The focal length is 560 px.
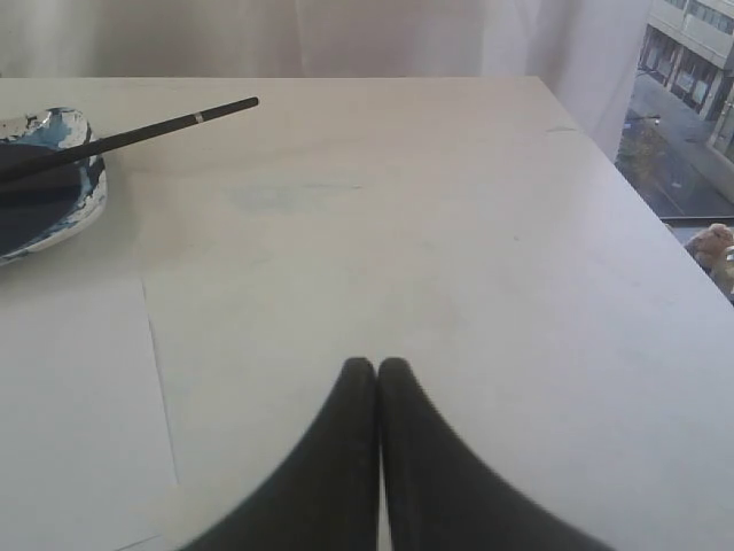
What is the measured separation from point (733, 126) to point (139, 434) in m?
2.327

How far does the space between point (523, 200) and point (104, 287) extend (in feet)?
1.056

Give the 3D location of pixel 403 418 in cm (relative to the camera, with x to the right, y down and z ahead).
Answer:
(0.6, 2.7, 9.1)

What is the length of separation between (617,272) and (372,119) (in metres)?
0.304

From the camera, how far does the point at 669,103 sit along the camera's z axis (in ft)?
7.265

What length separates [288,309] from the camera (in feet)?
1.174

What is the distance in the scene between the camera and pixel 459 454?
81 mm

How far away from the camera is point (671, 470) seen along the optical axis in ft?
0.887

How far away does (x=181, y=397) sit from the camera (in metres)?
0.301

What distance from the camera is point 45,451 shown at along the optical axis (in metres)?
0.275

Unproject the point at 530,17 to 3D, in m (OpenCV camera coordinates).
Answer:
(0.211, -0.300, 0.733)

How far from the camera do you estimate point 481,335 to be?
1.115 feet

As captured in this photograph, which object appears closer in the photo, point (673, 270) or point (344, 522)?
point (344, 522)

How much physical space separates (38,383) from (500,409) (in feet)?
0.813

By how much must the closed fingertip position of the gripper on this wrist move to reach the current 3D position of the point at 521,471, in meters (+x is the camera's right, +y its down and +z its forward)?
(0.072, 0.070, 0.149)

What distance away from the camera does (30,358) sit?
12.74 inches

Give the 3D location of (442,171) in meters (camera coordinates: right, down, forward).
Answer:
(0.068, -0.071, 0.506)

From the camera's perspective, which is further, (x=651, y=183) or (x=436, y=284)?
(x=651, y=183)

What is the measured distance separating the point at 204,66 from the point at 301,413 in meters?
0.605

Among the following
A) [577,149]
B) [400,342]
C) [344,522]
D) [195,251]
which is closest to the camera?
[344,522]

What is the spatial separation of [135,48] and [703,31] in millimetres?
2053

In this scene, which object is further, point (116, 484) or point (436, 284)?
point (436, 284)

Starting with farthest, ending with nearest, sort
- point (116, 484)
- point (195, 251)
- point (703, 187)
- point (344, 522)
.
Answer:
point (703, 187)
point (195, 251)
point (116, 484)
point (344, 522)

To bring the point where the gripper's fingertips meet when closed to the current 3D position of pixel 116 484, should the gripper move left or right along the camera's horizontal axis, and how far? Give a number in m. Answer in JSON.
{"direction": "left", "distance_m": 0.116}

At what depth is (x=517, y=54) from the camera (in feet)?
2.494

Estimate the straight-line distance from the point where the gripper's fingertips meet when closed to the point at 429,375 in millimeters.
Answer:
201

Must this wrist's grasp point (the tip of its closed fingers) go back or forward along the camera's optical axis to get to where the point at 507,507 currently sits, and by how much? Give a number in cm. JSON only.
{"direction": "back", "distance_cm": 5.4}
